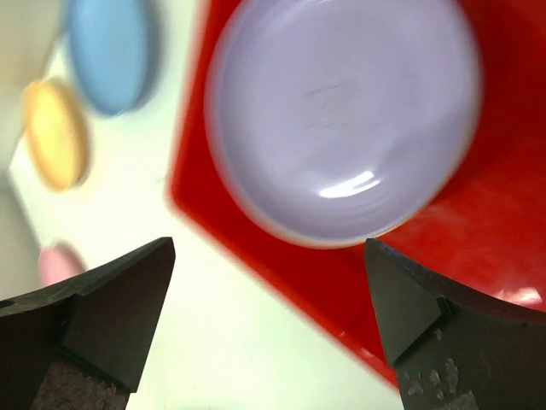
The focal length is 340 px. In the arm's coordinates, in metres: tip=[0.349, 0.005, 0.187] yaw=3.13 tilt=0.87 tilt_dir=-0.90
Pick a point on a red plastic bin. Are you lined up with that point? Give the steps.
Red plastic bin: pixel (480, 234)
Going straight down, the gripper lands at: (376, 196)
Gap right in the image ≈ 0.067 m
Gap up in the image ≈ -0.028 m
Image right, in the arm's axes = (cos(yaw), sin(yaw)) = (cos(3.13), sin(3.13)) = (-1.000, 0.012)
Image up, in the arm's axes = (-sin(yaw), cos(yaw)) = (-0.012, -1.000)
Move = gap right × image right + gap up × image up = 0.067 × (-1.000, 0.012) + (-0.028) × (-0.012, -1.000) = (-0.067, 0.029) m
Goal = tip + move = (0.349, 0.005) + (-0.067, 0.029) = (0.282, 0.034) m
Distance to move = √((-0.067)² + 0.029²) = 0.073 m
Lined up (within 0.02 m)? 0.073 ≥ 0.02, so no
